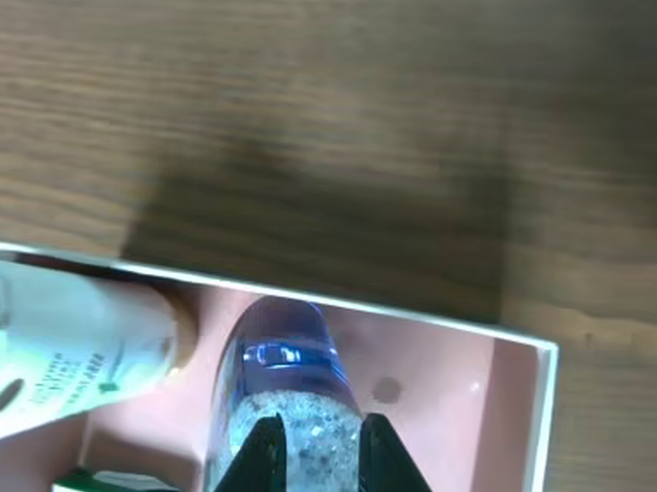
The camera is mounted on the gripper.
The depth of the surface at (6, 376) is 14 cm.
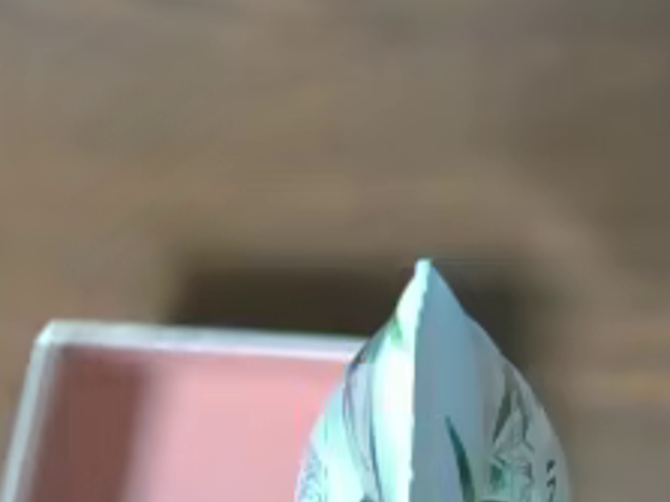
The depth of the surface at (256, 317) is 50 cm.
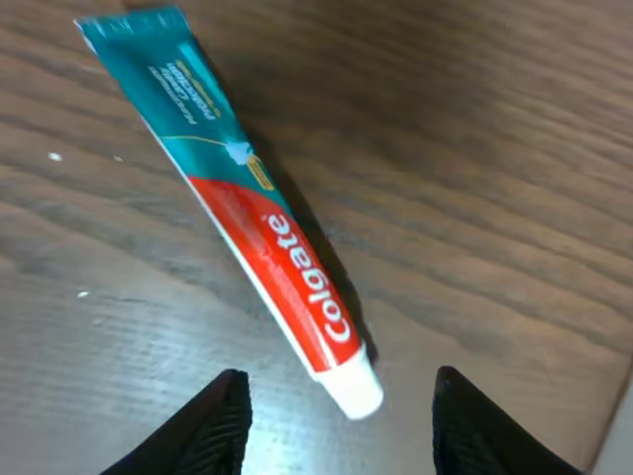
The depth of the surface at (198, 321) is 15 cm.
